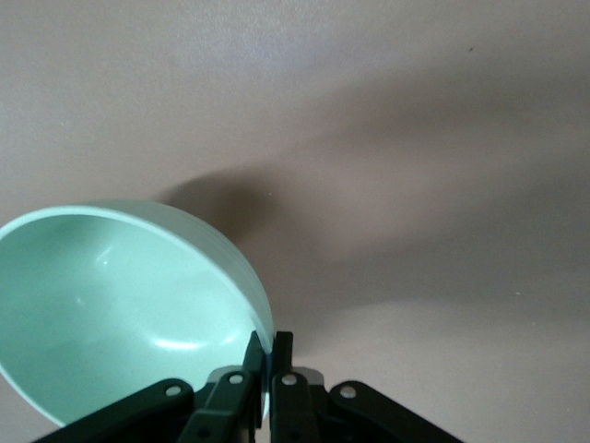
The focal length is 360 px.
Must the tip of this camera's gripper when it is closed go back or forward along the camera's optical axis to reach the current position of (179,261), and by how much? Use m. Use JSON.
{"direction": "forward", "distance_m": 0.021}

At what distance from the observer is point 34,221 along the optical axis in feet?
0.462

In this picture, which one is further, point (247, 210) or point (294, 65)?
point (247, 210)

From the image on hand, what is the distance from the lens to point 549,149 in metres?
0.160

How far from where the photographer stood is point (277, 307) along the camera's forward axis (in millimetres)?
229

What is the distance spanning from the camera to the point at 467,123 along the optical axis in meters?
0.162

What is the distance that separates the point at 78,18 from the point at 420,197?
19.2 centimetres

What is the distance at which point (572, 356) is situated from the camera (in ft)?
0.670

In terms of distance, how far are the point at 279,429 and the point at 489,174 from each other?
14.7cm

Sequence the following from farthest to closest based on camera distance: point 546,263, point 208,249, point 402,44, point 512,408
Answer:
point 512,408
point 546,263
point 402,44
point 208,249

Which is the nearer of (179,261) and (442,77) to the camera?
(442,77)

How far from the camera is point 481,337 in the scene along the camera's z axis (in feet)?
0.688

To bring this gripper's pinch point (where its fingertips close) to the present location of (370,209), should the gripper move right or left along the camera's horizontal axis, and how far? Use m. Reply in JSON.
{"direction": "right", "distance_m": 0.049}

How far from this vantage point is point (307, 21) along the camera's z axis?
0.514ft

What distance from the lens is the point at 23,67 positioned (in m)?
0.192

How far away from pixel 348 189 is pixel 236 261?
74 mm

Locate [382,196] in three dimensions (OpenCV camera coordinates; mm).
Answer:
(44, -14, 184)

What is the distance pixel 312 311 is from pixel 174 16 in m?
0.177

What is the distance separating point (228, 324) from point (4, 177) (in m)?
0.174

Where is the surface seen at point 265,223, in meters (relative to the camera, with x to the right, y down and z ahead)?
(-0.018, 0.001, 0.204)

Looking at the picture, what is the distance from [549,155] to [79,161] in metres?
0.249

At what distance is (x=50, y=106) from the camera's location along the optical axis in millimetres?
199

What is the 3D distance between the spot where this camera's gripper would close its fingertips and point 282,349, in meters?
0.025

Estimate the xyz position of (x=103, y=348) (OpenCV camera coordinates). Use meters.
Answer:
(-0.104, 0.067, 0.190)

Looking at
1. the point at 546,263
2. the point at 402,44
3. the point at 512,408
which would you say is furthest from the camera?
the point at 512,408

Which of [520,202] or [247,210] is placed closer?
[520,202]

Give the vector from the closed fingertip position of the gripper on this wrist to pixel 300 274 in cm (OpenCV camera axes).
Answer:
(1.2, -2.9, 5.1)
